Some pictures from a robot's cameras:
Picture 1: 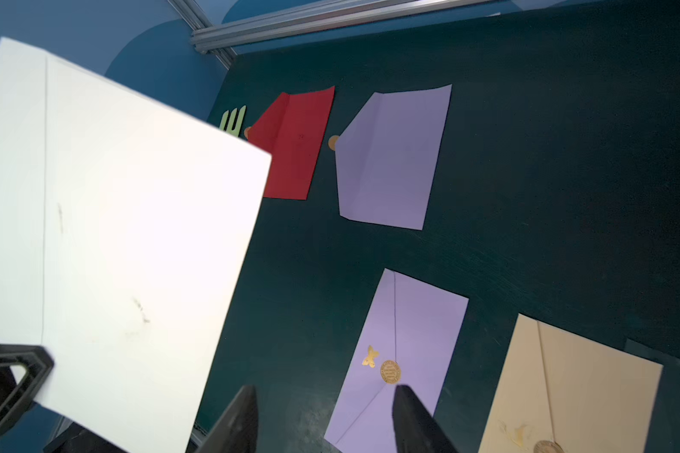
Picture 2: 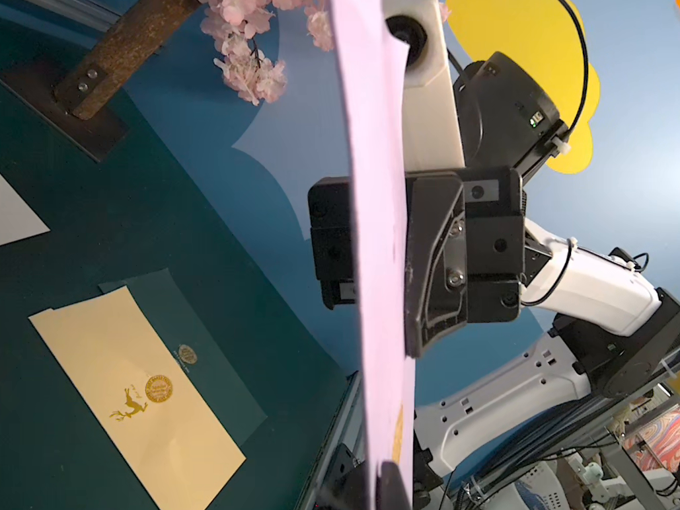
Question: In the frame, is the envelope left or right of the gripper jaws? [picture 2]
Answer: left

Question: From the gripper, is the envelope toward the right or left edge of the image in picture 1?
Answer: left

